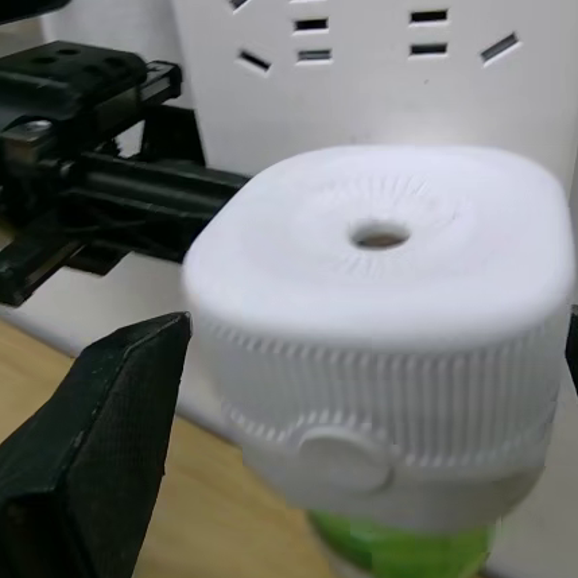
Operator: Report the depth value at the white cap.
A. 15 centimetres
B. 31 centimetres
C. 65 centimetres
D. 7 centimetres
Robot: D
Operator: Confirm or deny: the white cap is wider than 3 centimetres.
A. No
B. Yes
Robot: B
